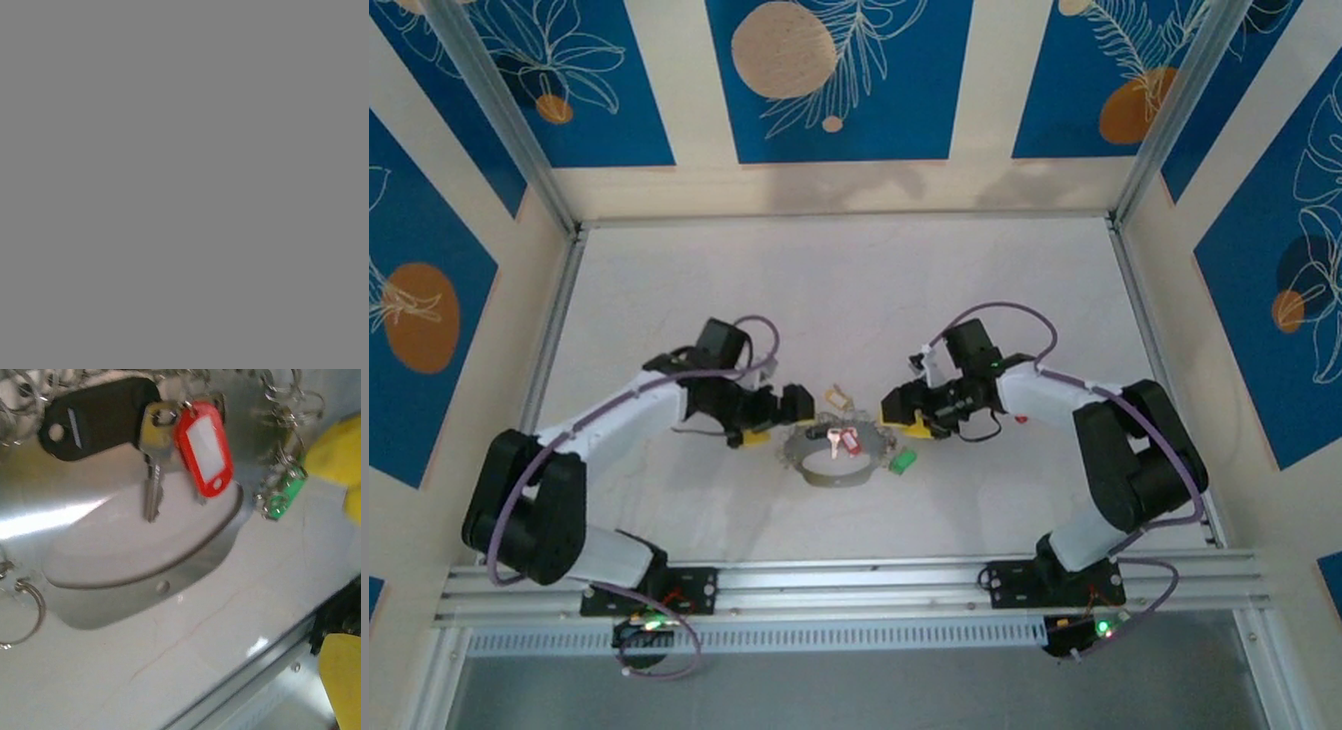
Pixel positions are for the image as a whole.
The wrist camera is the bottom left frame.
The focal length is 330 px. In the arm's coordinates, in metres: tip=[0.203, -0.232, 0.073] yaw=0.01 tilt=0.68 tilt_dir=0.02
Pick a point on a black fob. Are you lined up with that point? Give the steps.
Black fob: pixel (95, 413)
Going straight down, the gripper lands at: (66, 569)
Error right in the image ~ 0.016 m
Error up in the image ~ 0.060 m
Image right, in the arm's axes = (cos(yaw), sin(yaw)) = (cos(0.01), sin(0.01)) = (1.000, 0.010)
Image up, in the arm's axes = (-sin(yaw), cos(yaw)) = (-0.010, 1.000)
Move = error right * image right + error up * image up = 0.016 * (1.000, 0.010) + 0.060 * (-0.010, 1.000) = (0.015, 0.060) m
Target = tip + move = (0.203, -0.232) + (0.015, 0.060) = (0.218, -0.172) m
Length of the move = sqrt(0.015**2 + 0.060**2) = 0.062 m
Lined up (within 0.02 m)? 0.062 >= 0.02, so no
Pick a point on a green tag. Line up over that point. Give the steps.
Green tag: pixel (283, 496)
Going straight down, the gripper lands at: (66, 569)
Error right in the image ~ 0.143 m
Error up in the image ~ 0.000 m
Image right, in the arm's axes = (cos(yaw), sin(yaw)) = (cos(0.01), sin(0.01)) = (1.000, 0.010)
Image up, in the arm's axes = (-sin(yaw), cos(yaw)) = (-0.010, 1.000)
Move = error right * image right + error up * image up = 0.143 * (1.000, 0.010) + 0.000 * (-0.010, 1.000) = (0.143, 0.001) m
Target = tip + move = (0.203, -0.232) + (0.143, 0.001) = (0.346, -0.231) m
Length of the move = sqrt(0.143**2 + 0.001**2) = 0.143 m
Lined up before the move (within 0.02 m)? 0.143 >= 0.02, so no
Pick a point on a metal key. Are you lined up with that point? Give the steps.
Metal key: pixel (151, 476)
Going straight down, the gripper lands at: (66, 569)
Error right in the image ~ 0.042 m
Error up in the image ~ 0.032 m
Image right, in the arm's axes = (cos(yaw), sin(yaw)) = (cos(0.01), sin(0.01)) = (1.000, 0.010)
Image up, in the arm's axes = (-sin(yaw), cos(yaw)) = (-0.010, 1.000)
Move = error right * image right + error up * image up = 0.042 * (1.000, 0.010) + 0.032 * (-0.010, 1.000) = (0.042, 0.032) m
Target = tip + move = (0.203, -0.232) + (0.042, 0.032) = (0.245, -0.200) m
Length of the move = sqrt(0.042**2 + 0.032**2) = 0.053 m
Lined up (within 0.02 m)? 0.053 >= 0.02, so no
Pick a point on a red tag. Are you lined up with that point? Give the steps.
Red tag: pixel (203, 446)
Going straight down, the gripper lands at: (66, 569)
Error right in the image ~ 0.066 m
Error up in the image ~ 0.042 m
Image right, in the arm's axes = (cos(yaw), sin(yaw)) = (cos(0.01), sin(0.01)) = (1.000, 0.010)
Image up, in the arm's axes = (-sin(yaw), cos(yaw)) = (-0.010, 1.000)
Move = error right * image right + error up * image up = 0.066 * (1.000, 0.010) + 0.042 * (-0.010, 1.000) = (0.066, 0.043) m
Target = tip + move = (0.203, -0.232) + (0.066, 0.043) = (0.269, -0.189) m
Length of the move = sqrt(0.066**2 + 0.043**2) = 0.079 m
Lined up (within 0.02 m)? 0.079 >= 0.02, so no
